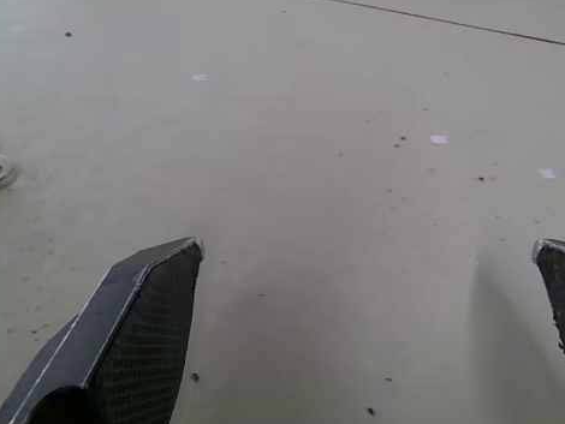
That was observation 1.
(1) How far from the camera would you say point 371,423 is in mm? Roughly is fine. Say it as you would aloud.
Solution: ninety-two millimetres
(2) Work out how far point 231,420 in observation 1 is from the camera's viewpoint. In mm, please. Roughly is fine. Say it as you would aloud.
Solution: eighty-nine millimetres
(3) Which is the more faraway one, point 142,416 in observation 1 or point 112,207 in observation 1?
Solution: point 112,207 in observation 1
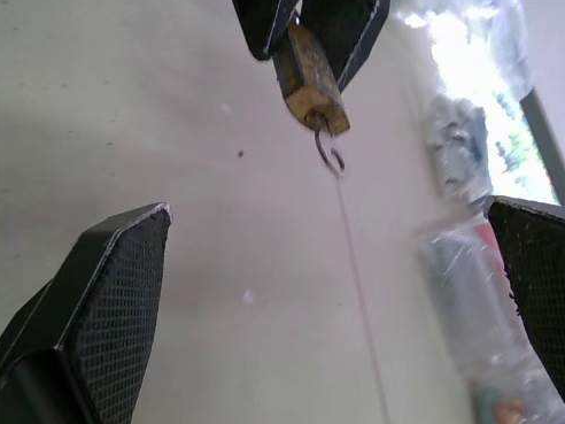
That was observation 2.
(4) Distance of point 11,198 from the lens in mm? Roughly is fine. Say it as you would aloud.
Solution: one hundred thirty-four millimetres
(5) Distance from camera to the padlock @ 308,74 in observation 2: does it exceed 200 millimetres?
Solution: no
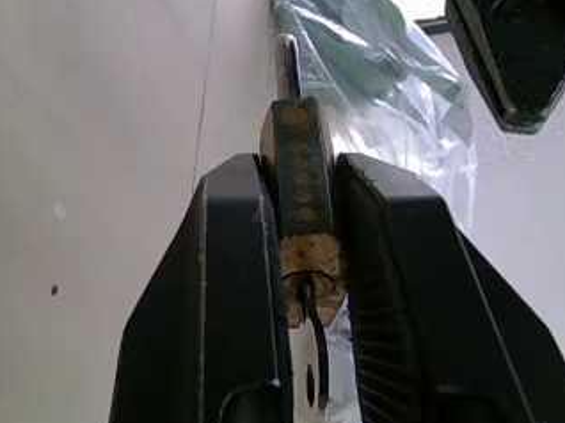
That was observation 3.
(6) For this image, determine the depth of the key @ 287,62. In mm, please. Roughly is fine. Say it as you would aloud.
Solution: one hundred forty-nine millimetres
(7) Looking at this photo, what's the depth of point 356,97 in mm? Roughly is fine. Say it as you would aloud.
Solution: five hundred fifty-one millimetres
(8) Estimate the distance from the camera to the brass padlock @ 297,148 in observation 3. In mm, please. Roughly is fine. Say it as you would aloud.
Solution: one hundred millimetres
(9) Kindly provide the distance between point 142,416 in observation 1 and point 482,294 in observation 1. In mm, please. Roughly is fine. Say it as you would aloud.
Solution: eighty-three millimetres
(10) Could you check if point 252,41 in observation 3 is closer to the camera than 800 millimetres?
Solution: yes
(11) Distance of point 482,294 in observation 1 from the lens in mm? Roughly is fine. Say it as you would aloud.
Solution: one hundred fourteen millimetres
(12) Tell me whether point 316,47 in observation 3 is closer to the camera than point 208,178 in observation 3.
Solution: no
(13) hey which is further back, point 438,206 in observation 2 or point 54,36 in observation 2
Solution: point 438,206 in observation 2
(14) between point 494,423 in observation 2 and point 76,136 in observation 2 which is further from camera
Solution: point 494,423 in observation 2
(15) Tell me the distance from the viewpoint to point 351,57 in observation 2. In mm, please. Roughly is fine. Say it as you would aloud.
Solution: one hundred twenty-nine millimetres
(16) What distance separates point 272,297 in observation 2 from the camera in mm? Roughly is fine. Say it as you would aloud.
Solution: two hundred twenty millimetres
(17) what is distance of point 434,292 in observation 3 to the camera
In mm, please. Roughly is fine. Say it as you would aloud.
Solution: sixty-nine millimetres
